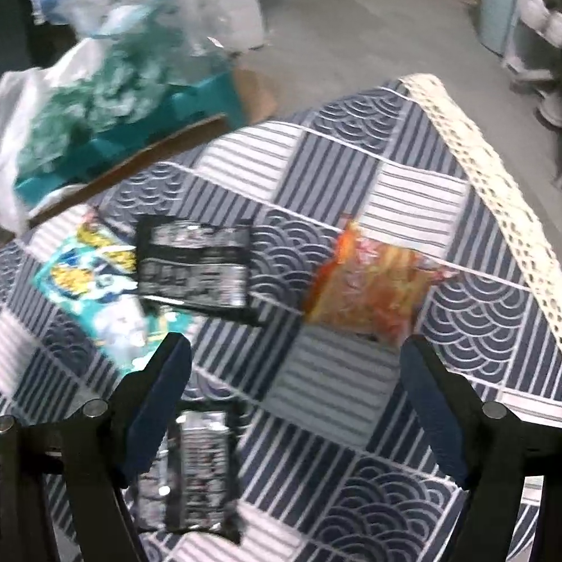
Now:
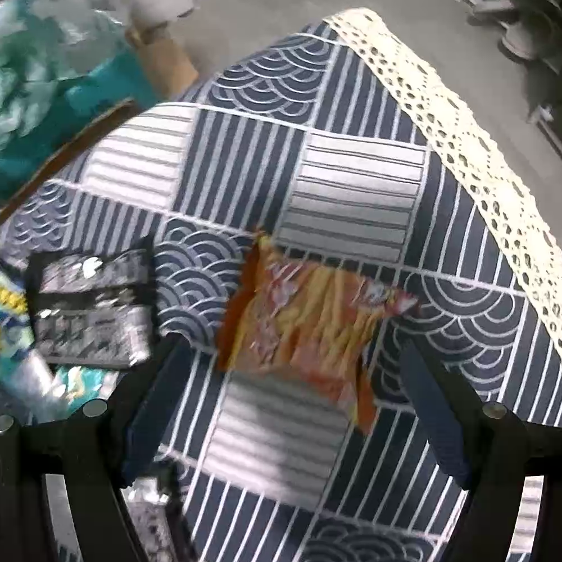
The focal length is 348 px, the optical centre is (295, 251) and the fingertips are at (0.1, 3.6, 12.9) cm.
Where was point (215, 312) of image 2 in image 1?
[300, 281]
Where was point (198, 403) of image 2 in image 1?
[273, 351]
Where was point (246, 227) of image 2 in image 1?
[331, 223]
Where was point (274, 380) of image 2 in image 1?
[340, 336]
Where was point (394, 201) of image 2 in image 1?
[441, 215]
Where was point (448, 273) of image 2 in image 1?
[475, 269]
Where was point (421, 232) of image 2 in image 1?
[458, 240]
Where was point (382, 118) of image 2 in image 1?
[438, 158]
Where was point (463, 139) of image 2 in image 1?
[494, 179]
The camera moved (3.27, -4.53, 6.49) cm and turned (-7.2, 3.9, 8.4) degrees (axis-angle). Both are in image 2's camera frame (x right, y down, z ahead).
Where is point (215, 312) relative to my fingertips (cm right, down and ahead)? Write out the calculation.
In image 1: (300, 281)
Lens distortion: small
With the camera's turn undone = (300, 281) rotated by (7.2, -3.9, -8.4) degrees = (277, 238)
Shift in y = 238 - 312 = -74 px
Pixels from centre = 238 - 251 = -13 px
Depth = (focal length × move down - pixels from centre × move ahead) / shift = (348 × (-4.53) - (-13) × 6.49) / (-74) = (-1576.44 - (-84.37)) / (-74) = -1492.07 / (-74) = 20.2 cm
Right of the camera ≈ -4.8 cm
Down from the camera ≈ 3.7 cm
From the fingertips = (right, down, depth) - fingertips = (-4.8, 3.7, 20.2) - (0.1, 3.6, 12.9) = (-4.9, 0.1, 7.3) cm
Is that point where the fingertips would close? no
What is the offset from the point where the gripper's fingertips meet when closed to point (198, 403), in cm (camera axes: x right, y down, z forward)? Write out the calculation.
In image 1: (273, 351)
Lens distortion: too large to triangulate
Depth by eye ≈ 18.5 cm
Right of the camera ≈ -5.8 cm
Down from the camera ≈ 8.9 cm
From the fingertips = (right, down, depth) - fingertips = (-5.8, 8.9, 18.5) - (0.1, 3.6, 12.9) = (-5.9, 5.3, 5.6) cm
Is that point where the fingertips would close? no
